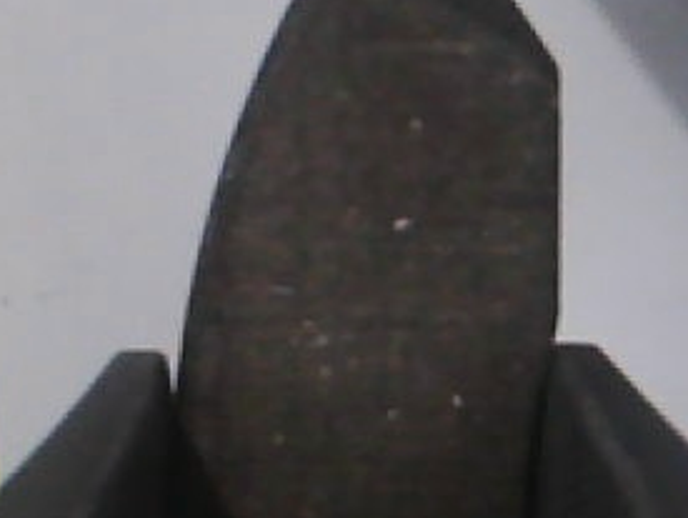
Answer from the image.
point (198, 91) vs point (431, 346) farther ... point (198, 91)
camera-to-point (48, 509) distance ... 3.9 inches
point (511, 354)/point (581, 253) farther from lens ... point (581, 253)
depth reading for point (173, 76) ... 67.0 inches
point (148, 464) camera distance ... 4.5 inches
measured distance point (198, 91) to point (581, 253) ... 22.1 inches
